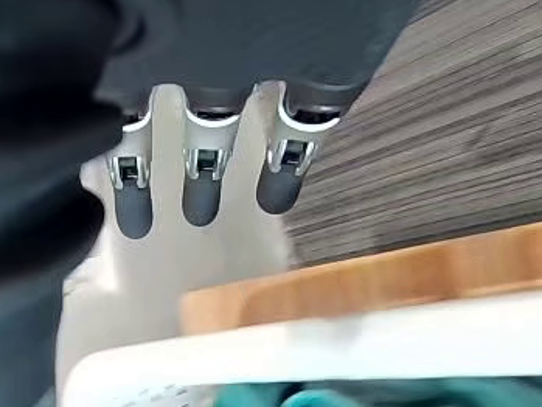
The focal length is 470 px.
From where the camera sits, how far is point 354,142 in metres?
0.731

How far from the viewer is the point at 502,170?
619mm

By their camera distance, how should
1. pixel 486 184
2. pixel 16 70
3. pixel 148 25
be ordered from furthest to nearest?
pixel 486 184 → pixel 148 25 → pixel 16 70

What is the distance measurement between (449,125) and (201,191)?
537mm

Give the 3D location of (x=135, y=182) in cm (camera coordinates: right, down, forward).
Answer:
(-4.7, -0.8, 16.1)

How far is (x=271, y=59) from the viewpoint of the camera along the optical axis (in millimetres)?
91

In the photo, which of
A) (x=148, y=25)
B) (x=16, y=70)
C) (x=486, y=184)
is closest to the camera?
(x=16, y=70)

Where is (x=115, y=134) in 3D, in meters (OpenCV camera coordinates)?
(-0.021, -0.009, 0.061)

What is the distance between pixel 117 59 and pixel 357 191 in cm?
68.1

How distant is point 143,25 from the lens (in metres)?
0.064

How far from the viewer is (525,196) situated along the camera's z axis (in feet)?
1.991

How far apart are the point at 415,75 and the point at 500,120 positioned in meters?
0.121

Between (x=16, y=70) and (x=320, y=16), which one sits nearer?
(x=16, y=70)

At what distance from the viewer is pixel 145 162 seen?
158mm

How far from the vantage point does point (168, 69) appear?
0.078 metres

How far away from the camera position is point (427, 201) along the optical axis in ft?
2.206

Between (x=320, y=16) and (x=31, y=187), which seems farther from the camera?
(x=320, y=16)

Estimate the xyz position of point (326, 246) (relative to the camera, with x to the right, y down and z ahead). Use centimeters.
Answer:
(8.4, 6.9, 76.4)

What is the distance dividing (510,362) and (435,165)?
0.566 meters

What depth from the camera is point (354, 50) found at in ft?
0.314

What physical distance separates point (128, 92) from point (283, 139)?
7.9 centimetres

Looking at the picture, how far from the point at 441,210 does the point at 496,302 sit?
0.549 metres

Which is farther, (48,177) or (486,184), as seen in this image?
(486,184)
